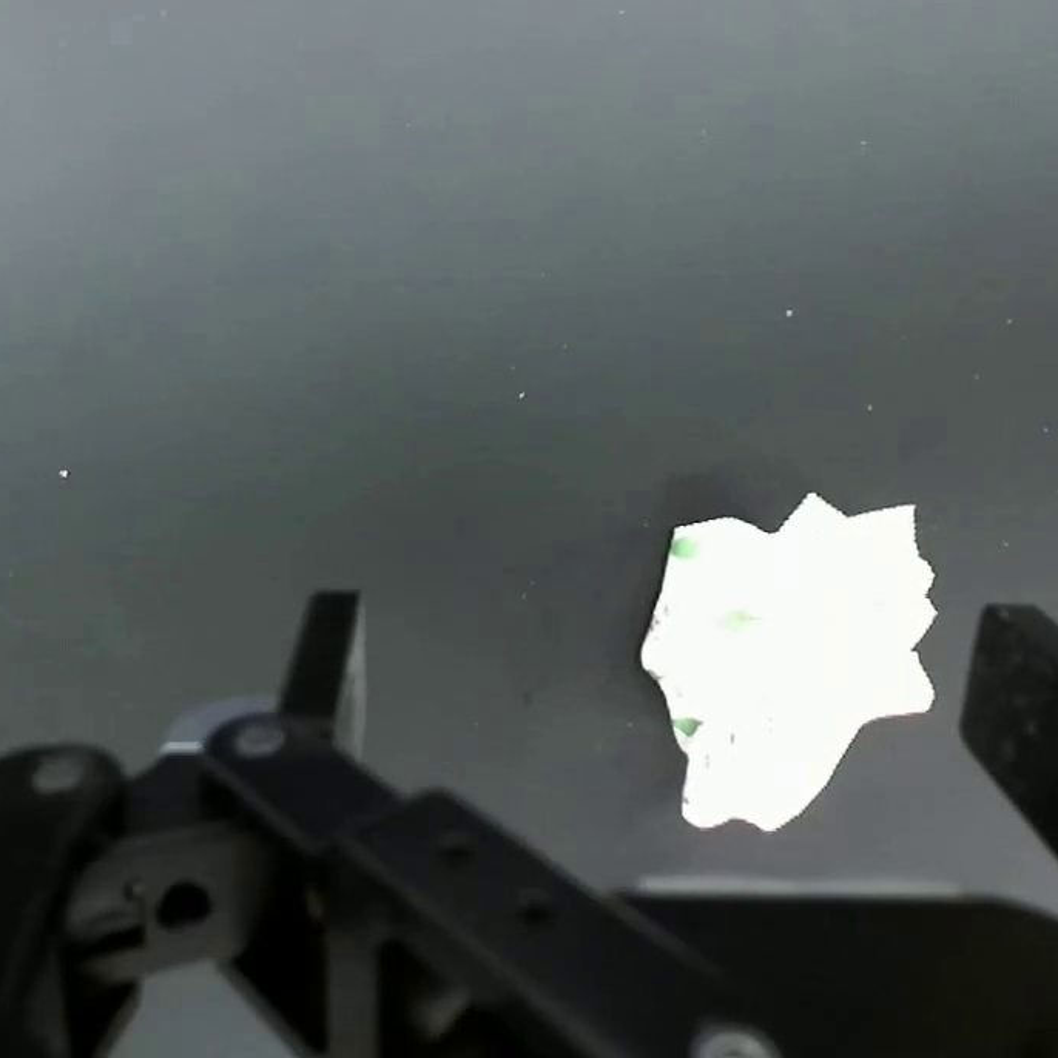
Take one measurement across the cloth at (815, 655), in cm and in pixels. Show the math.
Real span ≈ 13.6 cm
Edges: (663, 694), (931, 626)
Apparent span = √((931 - 663)² + (694 - 626)²) = 276 px
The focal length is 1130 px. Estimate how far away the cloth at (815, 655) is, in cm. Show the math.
Depth = focal length × real span / apparent span = 1130 × 13.6 / 276 = 55.7 cm
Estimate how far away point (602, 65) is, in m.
0.451
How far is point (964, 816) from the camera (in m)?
0.596
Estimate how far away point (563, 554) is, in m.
0.522
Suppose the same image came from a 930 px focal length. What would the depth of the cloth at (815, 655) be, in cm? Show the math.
Depth = focal length × real span / apparent span = 930 × 13.6 / 276 = 45.8 cm
